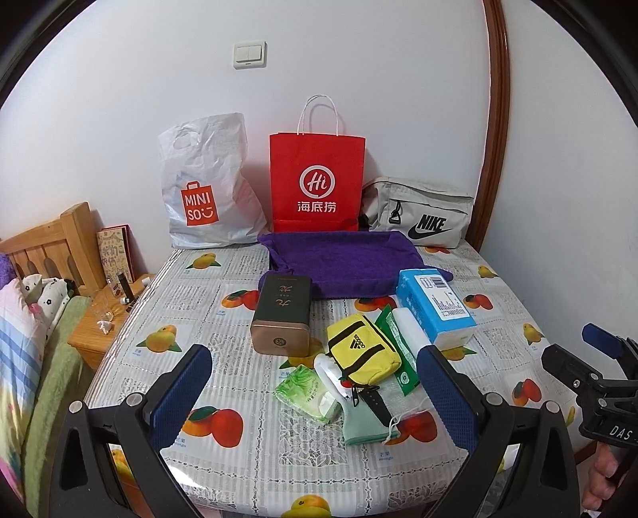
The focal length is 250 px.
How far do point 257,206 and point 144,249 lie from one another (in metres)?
0.512

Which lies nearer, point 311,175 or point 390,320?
point 390,320

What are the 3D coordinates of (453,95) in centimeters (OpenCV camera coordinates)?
(44.3, -58.0, 52.7)

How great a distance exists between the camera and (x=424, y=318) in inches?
14.22

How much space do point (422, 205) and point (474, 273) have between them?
0.772 feet

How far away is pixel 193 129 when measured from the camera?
0.397m

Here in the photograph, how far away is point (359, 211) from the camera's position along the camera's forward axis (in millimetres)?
621

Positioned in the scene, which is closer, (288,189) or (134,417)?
(134,417)

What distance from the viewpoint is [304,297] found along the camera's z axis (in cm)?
36.5

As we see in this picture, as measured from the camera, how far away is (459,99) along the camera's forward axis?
0.530m

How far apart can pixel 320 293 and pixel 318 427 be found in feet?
0.773

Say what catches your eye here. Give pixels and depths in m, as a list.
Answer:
- purple towel (338, 261): 0.558 m
- pale green cloth (365, 428): 0.248 m
- bronze tin (283, 315): 0.331 m
- counter (247, 450): 0.225 m

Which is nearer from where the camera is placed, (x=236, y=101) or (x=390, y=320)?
(x=390, y=320)

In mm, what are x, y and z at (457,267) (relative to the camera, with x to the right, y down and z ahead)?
(387, -26, 581)

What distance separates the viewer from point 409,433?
247mm

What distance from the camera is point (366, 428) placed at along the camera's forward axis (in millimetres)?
248

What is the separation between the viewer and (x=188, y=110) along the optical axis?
51.4 centimetres

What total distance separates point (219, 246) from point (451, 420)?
1.985 feet
